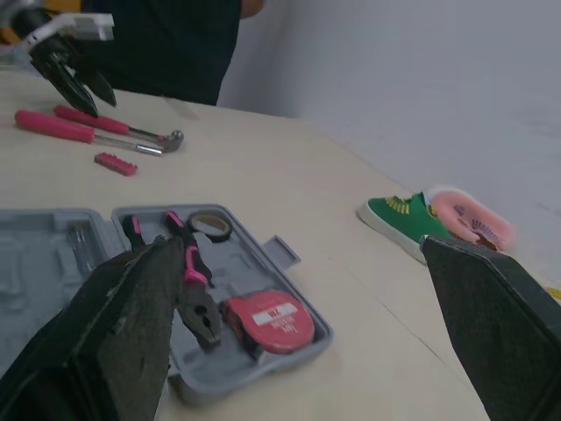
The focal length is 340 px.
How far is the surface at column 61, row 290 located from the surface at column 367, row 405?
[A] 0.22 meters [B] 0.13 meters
A
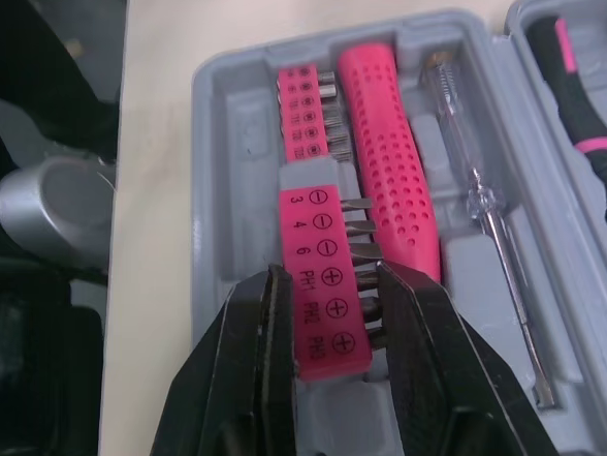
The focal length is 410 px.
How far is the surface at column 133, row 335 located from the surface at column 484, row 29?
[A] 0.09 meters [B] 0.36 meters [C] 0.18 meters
C
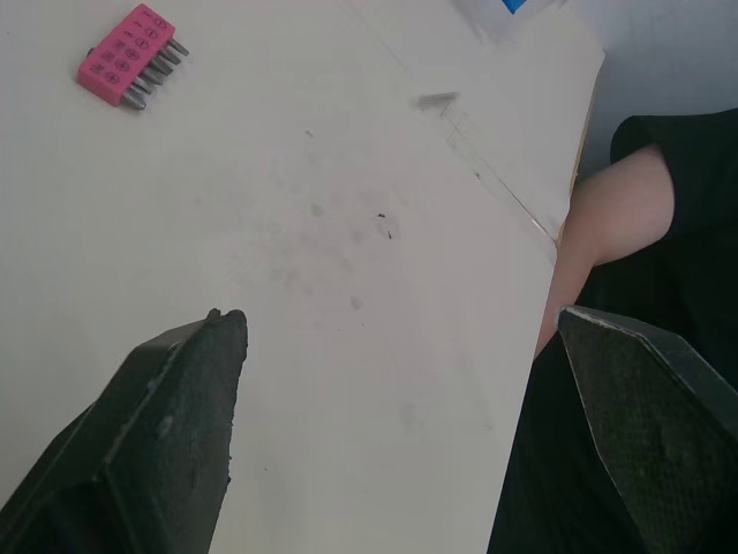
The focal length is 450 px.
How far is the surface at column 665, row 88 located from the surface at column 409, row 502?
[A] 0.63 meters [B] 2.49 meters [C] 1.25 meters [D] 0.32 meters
A
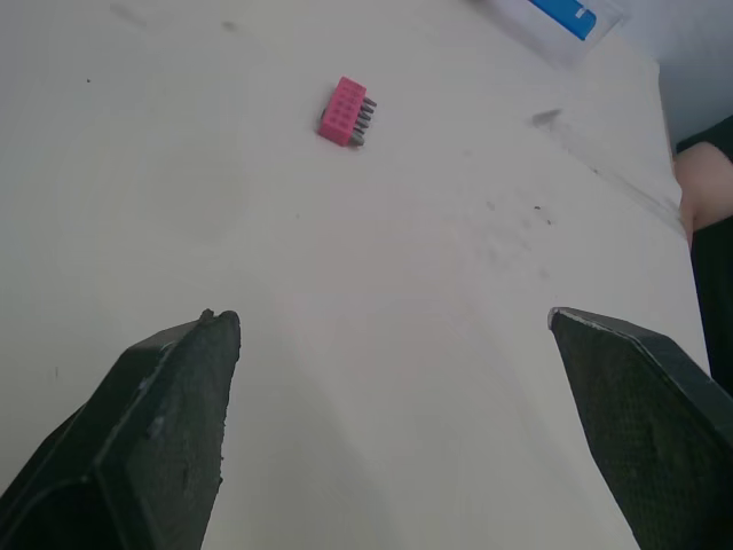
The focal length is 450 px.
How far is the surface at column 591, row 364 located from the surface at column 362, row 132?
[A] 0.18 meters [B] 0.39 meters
A
